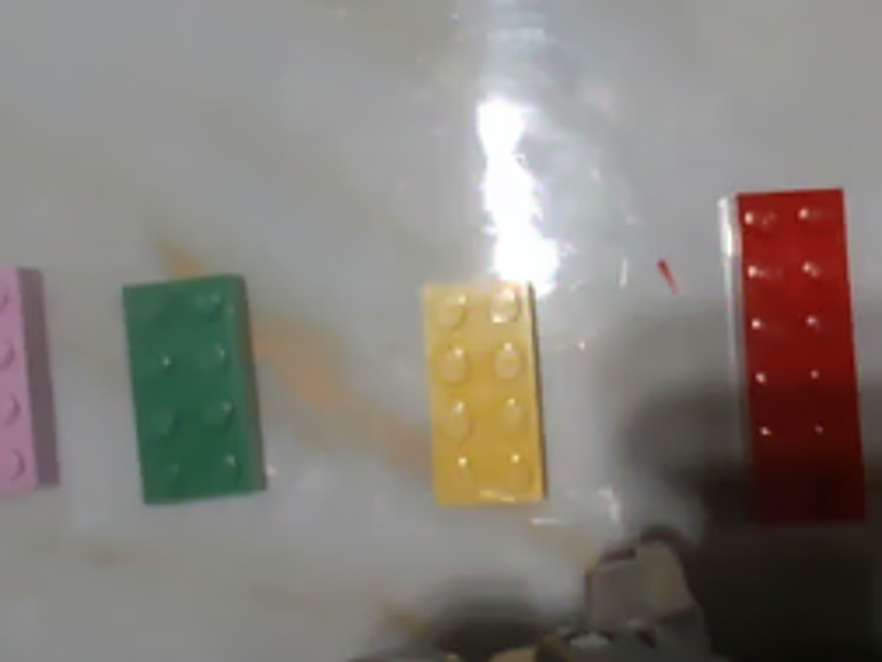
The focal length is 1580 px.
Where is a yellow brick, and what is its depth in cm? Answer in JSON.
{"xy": [484, 415], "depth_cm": 23.1}
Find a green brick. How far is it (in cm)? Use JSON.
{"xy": [190, 359], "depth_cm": 23.1}
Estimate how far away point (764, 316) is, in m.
0.231
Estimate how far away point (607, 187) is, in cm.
24.1
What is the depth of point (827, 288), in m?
0.234
